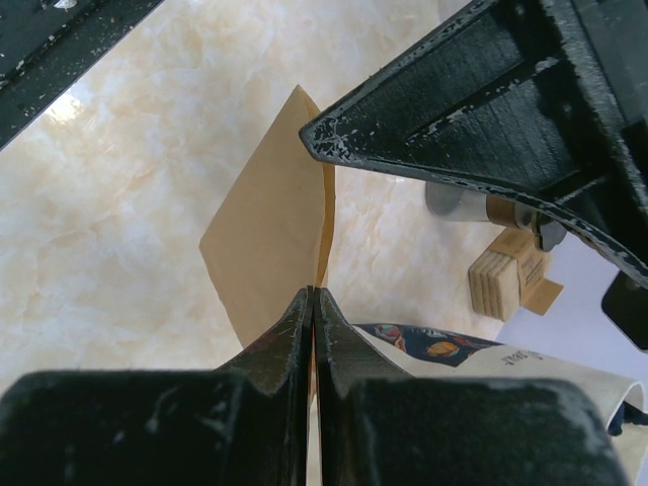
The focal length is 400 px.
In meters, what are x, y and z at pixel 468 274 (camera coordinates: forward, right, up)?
(0.593, 0.216, -0.043)

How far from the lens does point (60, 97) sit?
230 millimetres

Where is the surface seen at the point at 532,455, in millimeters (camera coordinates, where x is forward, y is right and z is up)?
(31, 16, -16)

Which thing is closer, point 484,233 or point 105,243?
point 105,243

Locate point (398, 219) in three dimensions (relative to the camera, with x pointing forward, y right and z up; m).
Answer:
(0.455, 0.085, 0.031)

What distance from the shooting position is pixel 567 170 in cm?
11.9

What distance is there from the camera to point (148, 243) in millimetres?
284

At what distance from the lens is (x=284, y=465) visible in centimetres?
6.0

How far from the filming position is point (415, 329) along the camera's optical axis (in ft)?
1.271

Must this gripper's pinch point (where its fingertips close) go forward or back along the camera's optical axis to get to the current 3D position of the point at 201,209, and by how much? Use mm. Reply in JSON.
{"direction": "forward", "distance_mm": 154}

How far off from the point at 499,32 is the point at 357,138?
1.96 inches

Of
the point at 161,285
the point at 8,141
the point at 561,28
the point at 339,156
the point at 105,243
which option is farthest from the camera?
the point at 161,285

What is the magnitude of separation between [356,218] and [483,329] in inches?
15.69

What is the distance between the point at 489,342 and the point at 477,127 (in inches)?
11.72

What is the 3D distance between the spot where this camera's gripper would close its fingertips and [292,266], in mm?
26

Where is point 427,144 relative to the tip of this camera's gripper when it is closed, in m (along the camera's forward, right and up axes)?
(-0.023, 0.037, 0.053)

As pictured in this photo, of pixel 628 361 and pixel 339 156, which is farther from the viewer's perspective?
pixel 628 361

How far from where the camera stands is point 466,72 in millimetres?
116

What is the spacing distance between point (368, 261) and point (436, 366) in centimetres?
14.8

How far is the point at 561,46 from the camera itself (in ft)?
0.326

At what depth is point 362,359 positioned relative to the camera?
8.4cm

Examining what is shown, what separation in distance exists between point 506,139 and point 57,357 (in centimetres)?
29.8

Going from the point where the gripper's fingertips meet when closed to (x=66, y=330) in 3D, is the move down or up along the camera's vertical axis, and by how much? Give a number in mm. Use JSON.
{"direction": "down", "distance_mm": 37}

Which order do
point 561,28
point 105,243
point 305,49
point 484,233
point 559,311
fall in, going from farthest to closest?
point 559,311
point 484,233
point 305,49
point 105,243
point 561,28

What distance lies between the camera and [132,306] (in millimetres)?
289

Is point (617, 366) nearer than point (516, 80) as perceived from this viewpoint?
No

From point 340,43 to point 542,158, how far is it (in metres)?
0.274
